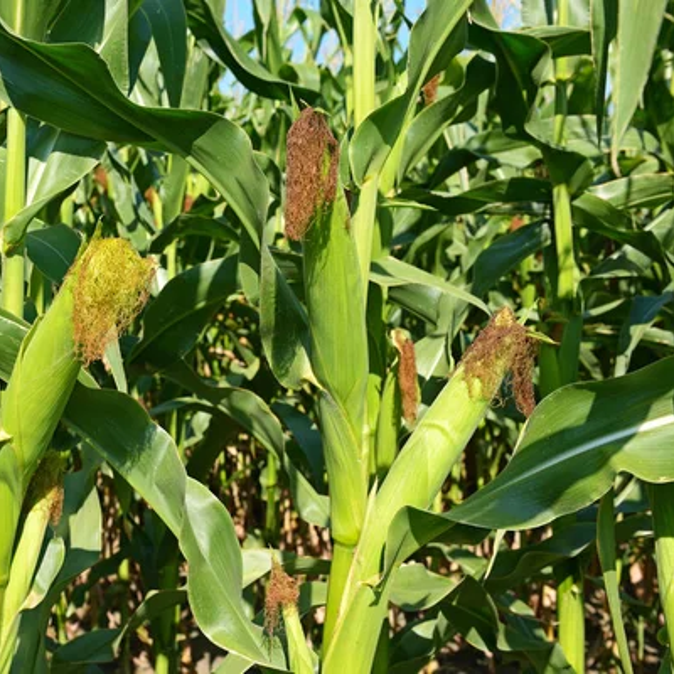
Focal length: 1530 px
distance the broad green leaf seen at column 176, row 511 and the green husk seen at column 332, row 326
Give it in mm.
178 mm.
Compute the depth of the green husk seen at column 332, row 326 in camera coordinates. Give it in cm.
110.7 cm.
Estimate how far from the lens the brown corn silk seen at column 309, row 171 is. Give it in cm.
105.4 cm.
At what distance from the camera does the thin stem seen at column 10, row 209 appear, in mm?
1122 mm.
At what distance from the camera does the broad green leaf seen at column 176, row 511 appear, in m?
1.122 m.
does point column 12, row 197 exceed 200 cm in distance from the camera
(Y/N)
N.
